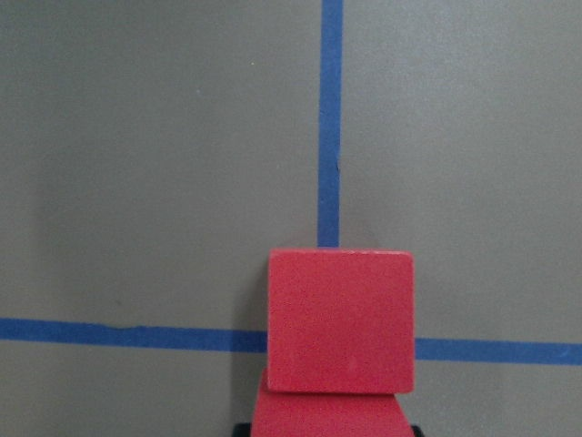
the point at (x=125, y=384) observed depth = 20 cm.
the point at (x=86, y=156) observed depth = 20 cm.
the point at (x=77, y=265) observed depth = 20 cm.
the point at (x=129, y=82) observed depth = 20 cm.
the point at (x=94, y=16) observed depth = 20 cm.
